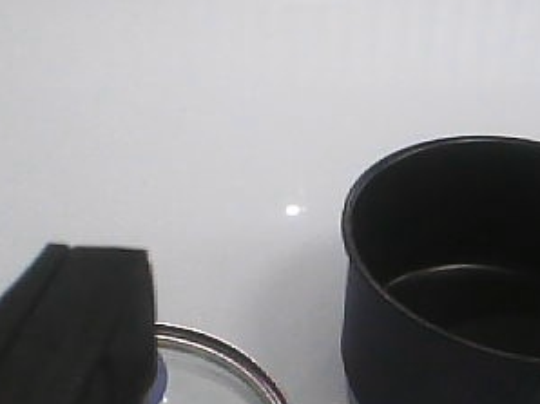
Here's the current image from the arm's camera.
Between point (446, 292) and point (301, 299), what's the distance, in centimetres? ~8.1 centimetres
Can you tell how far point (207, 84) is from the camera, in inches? Maybe 27.1 inches.
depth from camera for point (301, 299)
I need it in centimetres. About 48.9 centimetres from the camera.
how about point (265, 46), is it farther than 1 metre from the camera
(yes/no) No.
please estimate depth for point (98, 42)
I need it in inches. Point (98, 42) sits about 29.2 inches away.
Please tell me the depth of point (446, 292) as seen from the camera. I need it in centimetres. Around 49.5 centimetres.
